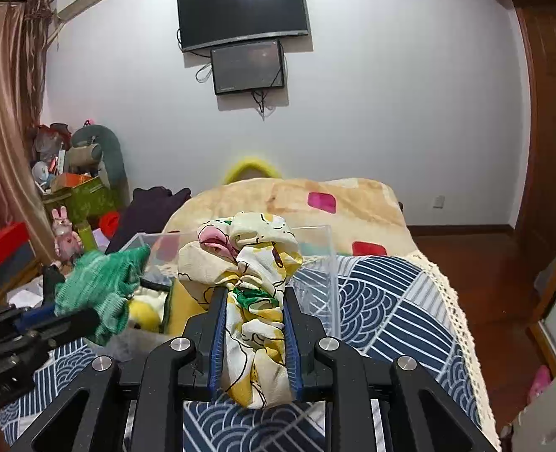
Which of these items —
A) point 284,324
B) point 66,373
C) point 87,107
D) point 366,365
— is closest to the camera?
point 366,365

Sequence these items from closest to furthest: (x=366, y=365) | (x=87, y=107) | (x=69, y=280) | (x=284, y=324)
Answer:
(x=366, y=365) < (x=284, y=324) < (x=69, y=280) < (x=87, y=107)

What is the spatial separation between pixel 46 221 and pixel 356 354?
1.955 m

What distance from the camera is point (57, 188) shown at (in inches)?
44.44

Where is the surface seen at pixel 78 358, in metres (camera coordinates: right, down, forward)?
(-0.238, 0.162, 0.213)

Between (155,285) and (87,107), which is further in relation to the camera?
(87,107)

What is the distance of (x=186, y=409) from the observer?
0.563ft

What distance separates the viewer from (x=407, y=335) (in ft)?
0.667

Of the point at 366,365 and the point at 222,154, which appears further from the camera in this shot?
the point at 222,154

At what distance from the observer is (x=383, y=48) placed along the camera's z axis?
3.825ft

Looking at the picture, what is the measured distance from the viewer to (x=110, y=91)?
4.378 ft

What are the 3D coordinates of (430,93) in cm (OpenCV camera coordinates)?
(97.0, -81.8, 125.3)

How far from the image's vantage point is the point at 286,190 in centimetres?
80.3

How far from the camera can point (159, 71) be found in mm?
1290

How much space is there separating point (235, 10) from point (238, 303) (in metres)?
1.587

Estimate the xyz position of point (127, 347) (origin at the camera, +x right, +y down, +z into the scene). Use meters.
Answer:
(-0.130, 0.107, 0.181)

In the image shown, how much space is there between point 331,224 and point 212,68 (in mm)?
1162

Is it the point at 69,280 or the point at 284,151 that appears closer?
the point at 69,280

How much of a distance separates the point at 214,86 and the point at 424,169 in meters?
1.390

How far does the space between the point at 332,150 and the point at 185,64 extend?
1.039 m

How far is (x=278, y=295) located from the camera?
0.358ft

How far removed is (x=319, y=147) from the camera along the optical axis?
1.484 meters
